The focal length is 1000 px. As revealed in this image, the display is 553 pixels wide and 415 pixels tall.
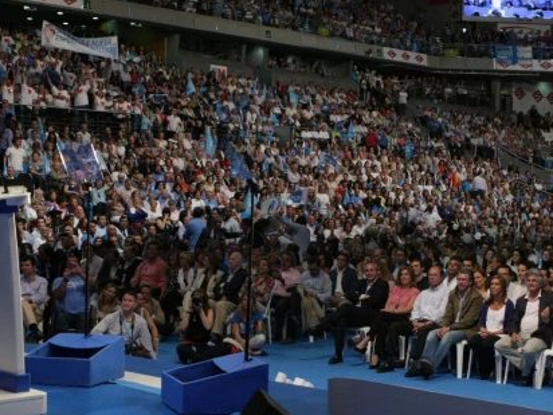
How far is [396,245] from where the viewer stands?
15234 mm

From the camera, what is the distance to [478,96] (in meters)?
37.9

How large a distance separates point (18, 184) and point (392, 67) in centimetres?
3212

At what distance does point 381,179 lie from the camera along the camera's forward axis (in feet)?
77.2

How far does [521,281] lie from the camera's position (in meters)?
11.2

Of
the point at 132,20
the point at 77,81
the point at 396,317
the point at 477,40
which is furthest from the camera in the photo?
the point at 477,40

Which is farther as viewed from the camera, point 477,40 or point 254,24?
point 477,40

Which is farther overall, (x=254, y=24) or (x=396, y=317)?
(x=254, y=24)

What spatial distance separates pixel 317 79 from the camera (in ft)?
105

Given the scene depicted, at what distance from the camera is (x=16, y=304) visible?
5.10m

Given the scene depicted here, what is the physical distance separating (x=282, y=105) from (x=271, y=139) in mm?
4107

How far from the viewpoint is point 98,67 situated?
2243cm

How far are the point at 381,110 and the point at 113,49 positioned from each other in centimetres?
1349

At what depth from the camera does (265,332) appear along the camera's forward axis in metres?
12.4

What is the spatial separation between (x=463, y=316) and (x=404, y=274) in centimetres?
114

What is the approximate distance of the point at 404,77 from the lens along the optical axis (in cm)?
3671

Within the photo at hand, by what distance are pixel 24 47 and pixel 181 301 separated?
9.89 metres

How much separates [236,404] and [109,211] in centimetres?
1094

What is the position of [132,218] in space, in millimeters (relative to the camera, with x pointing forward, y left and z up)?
(16254, 2322, -173)

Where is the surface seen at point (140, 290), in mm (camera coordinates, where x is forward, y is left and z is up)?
(10877, 1467, -897)

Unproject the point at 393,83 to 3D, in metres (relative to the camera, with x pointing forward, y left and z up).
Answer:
(34.52, -4.06, 4.27)

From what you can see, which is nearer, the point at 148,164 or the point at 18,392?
the point at 18,392

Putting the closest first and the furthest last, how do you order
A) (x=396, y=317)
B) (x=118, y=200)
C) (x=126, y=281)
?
1. (x=396, y=317)
2. (x=126, y=281)
3. (x=118, y=200)
